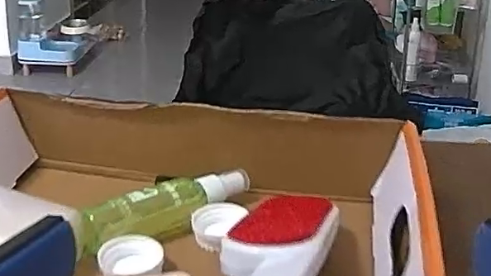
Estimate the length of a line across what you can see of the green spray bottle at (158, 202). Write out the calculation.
Real size ≈ 4.1 cm
Edges: (154, 183), (168, 240)
Size in the image = √((168 - 154)² + (240 - 183)²) = 59 px
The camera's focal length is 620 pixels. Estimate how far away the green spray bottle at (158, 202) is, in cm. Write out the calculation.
Depth = focal length · real size / size in the image = 620 · 4.1 / 59 = 43.1 cm
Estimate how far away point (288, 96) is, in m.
1.550
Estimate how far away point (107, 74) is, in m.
2.847
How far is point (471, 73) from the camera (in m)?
2.006
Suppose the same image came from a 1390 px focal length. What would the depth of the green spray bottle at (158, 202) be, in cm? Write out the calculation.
Depth = focal length · real size / size in the image = 1390 · 4.1 / 59 = 96.6 cm
